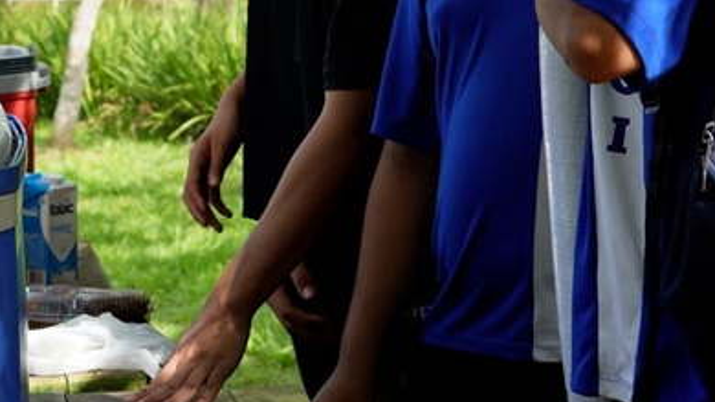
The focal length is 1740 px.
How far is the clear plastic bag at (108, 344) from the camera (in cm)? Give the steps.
Endpoints: (26, 344), (173, 345)
Actual size ~ 30.1 cm
Apparent size = sqrt((173 - 26)**2 + (345 - 344)**2) = 147 px
Depth = focal length * actual size / apparent size = 1740 * 30.1 / 147 = 356.3 cm
